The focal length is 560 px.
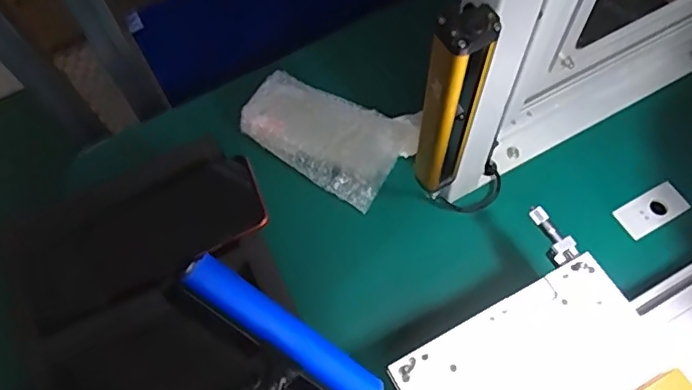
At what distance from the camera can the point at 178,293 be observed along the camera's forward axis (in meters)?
0.341

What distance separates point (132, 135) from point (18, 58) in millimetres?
364

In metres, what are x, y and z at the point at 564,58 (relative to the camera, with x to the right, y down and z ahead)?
(0.212, -0.132, 0.543)

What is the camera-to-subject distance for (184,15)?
722mm

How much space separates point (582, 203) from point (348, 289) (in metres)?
0.271

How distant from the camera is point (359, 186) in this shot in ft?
2.013

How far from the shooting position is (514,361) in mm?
443

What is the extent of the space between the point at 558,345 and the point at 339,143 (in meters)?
0.307

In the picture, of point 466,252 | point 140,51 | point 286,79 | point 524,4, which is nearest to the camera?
point 524,4

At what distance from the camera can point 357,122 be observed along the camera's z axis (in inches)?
25.08

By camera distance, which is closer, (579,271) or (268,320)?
(268,320)

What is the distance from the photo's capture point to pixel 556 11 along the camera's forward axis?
0.438m

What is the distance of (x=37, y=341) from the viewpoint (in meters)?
0.453

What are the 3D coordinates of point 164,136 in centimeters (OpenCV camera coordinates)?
(-22.4, -7.2, 69.0)

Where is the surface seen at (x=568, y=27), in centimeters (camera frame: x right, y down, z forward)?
(19.5, -14.7, 49.1)

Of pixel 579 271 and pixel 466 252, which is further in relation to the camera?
pixel 466 252

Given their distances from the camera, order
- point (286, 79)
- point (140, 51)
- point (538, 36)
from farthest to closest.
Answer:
1. point (140, 51)
2. point (286, 79)
3. point (538, 36)

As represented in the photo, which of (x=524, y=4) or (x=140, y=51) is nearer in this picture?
(x=524, y=4)

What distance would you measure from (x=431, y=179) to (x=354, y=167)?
0.514 feet

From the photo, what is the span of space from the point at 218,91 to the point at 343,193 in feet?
0.689

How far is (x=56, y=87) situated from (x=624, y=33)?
0.858 meters

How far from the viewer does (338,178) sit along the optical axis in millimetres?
611

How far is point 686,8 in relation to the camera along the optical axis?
1.905 ft
